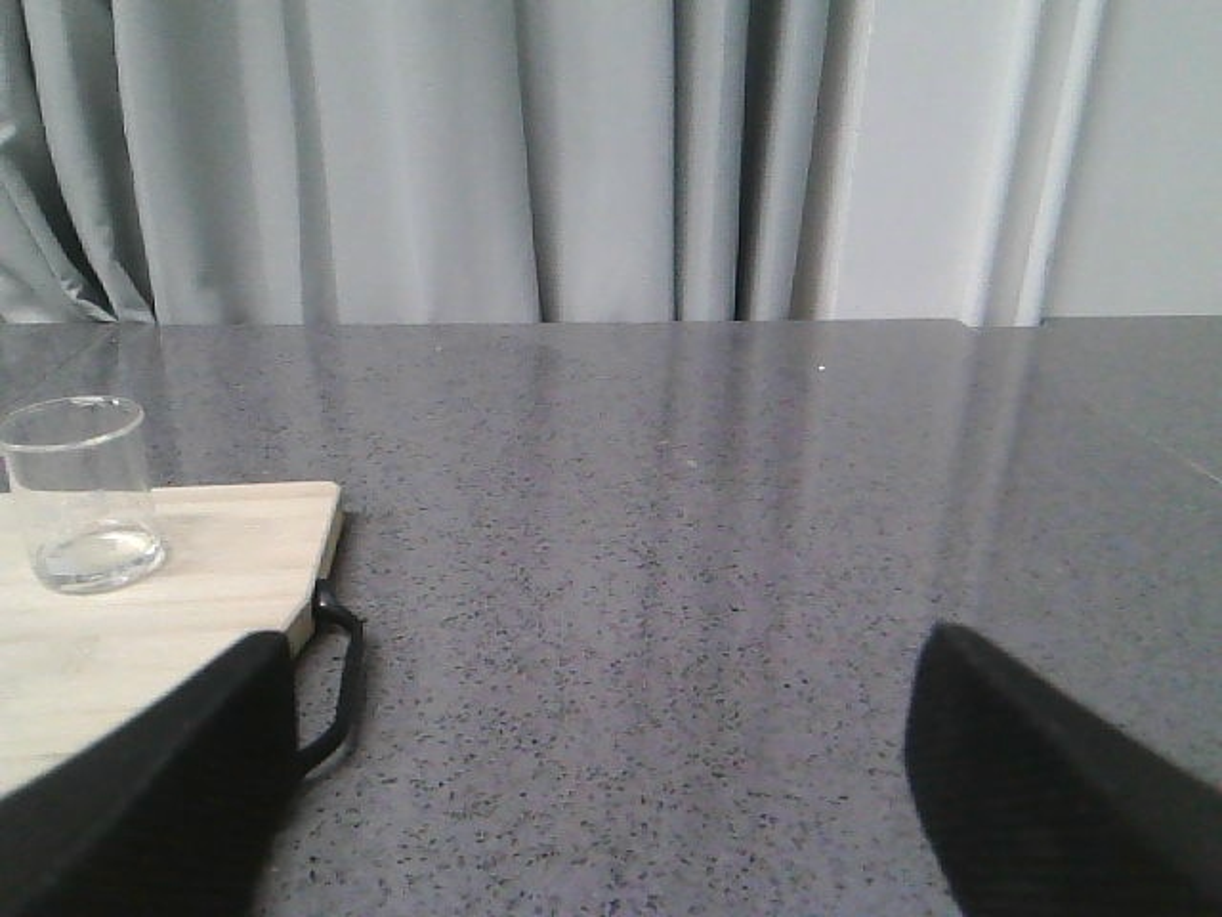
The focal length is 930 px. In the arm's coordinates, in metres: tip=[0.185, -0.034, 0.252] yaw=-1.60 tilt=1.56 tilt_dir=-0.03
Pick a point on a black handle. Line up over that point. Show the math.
Black handle: pixel (329, 612)
Where the gripper would land: below the image
Error right in the image ≈ -0.111 m
Error up in the image ≈ 0.211 m
Image right, in the arm's axes = (cos(yaw), sin(yaw)) = (cos(-1.60), sin(-1.60)) = (-0.029, -1.000)
Image up, in the arm's axes = (-sin(yaw), cos(yaw)) = (1.000, -0.029)
Move = error right × image right + error up × image up = -0.111 × (-0.029, -1.000) + 0.211 × (1.000, -0.029) = (0.214, 0.105) m
New position = tip + move = (0.185, -0.034) + (0.214, 0.105) = (0.399, 0.071) m
Distance to move = √(0.214² + 0.105²) = 0.238 m
Already lined up (within 0.02 m)? 0.238 ≥ 0.02, so no
